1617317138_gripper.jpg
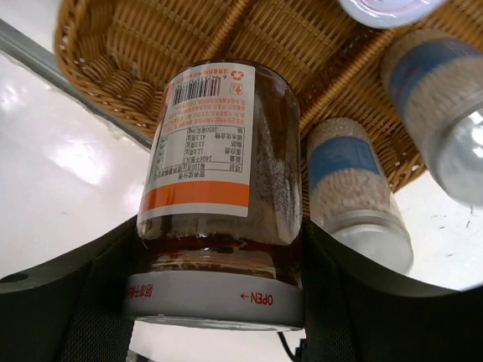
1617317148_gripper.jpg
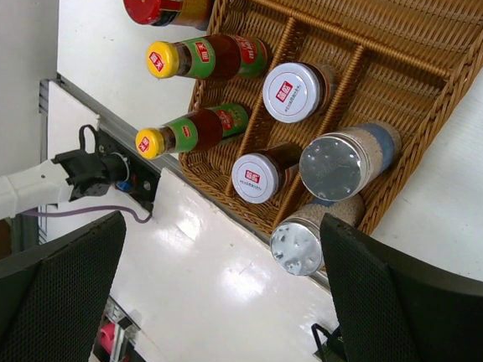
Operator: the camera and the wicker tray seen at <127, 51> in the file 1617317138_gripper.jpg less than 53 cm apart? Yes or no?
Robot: Yes
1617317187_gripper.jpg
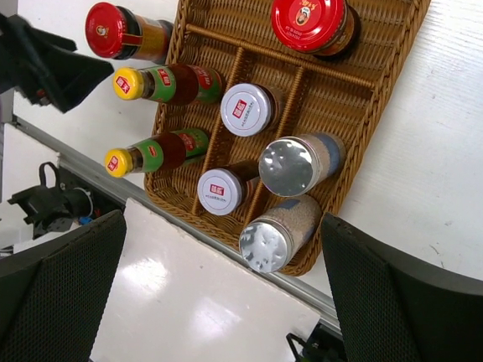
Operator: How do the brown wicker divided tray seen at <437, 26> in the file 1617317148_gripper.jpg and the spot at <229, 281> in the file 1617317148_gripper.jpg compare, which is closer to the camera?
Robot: The brown wicker divided tray seen at <437, 26> in the file 1617317148_gripper.jpg is in front.
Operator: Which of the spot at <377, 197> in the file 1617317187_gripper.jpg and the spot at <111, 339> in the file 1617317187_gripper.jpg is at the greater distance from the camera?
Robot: Probably the spot at <111, 339> in the file 1617317187_gripper.jpg.
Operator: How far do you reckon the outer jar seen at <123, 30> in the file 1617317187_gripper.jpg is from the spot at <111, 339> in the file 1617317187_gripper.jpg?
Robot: ~69.2 cm
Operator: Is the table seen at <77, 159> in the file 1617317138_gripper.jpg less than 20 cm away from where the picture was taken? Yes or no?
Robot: No
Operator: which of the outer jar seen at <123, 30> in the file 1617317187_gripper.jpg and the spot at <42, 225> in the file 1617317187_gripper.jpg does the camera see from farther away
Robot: That's the spot at <42, 225> in the file 1617317187_gripper.jpg.
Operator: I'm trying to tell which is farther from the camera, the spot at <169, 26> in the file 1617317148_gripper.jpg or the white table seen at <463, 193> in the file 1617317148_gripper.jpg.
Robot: Farther: the spot at <169, 26> in the file 1617317148_gripper.jpg
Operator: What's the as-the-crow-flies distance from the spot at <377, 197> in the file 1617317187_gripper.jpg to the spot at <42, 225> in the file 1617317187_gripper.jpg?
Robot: Best guess: 54.3 cm.
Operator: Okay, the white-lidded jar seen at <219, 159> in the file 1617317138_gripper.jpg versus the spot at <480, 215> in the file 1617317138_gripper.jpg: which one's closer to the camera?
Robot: The white-lidded jar seen at <219, 159> in the file 1617317138_gripper.jpg sits closer.
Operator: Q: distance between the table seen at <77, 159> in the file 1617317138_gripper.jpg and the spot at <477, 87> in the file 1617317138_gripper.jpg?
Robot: I'd say 38.4 cm.
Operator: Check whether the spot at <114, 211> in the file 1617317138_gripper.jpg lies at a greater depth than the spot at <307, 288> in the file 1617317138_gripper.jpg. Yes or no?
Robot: Yes
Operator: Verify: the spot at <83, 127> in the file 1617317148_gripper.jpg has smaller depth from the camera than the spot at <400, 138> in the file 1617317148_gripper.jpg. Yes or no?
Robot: No
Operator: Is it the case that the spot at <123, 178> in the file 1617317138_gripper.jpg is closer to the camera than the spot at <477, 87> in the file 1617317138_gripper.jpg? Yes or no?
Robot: No
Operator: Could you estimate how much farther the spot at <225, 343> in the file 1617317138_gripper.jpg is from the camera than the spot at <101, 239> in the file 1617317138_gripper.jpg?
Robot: Close to 52.1 cm.
